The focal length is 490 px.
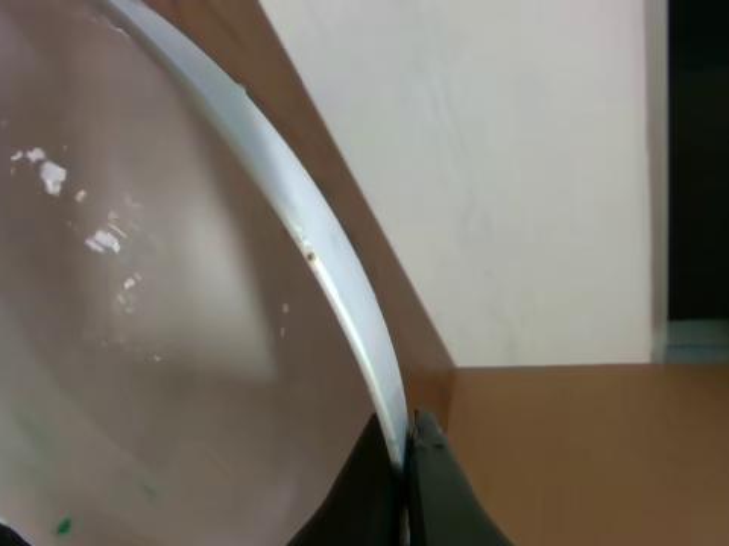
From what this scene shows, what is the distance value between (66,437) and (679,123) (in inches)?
24.19

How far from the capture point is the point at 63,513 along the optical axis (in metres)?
0.16

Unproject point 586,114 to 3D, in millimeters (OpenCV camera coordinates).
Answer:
(236, -168, 505)

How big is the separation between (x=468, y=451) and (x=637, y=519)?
0.28 m

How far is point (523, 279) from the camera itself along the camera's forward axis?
711mm

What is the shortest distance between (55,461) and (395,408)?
13.4cm

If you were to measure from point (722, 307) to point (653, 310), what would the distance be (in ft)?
0.42

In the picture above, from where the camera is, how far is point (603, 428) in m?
0.77

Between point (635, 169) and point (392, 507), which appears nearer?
point (392, 507)

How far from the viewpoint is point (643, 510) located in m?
0.66

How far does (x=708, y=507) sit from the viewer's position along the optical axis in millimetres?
635

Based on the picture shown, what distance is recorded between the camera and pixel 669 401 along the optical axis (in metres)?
0.76

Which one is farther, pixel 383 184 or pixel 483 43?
pixel 383 184

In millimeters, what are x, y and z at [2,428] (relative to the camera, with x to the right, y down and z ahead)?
(-114, 49, 161)

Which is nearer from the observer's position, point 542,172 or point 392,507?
point 392,507

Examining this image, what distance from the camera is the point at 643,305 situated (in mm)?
693

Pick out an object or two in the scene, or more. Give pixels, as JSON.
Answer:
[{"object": "white plate", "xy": [111, 288]}]

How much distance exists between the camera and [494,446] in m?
0.83
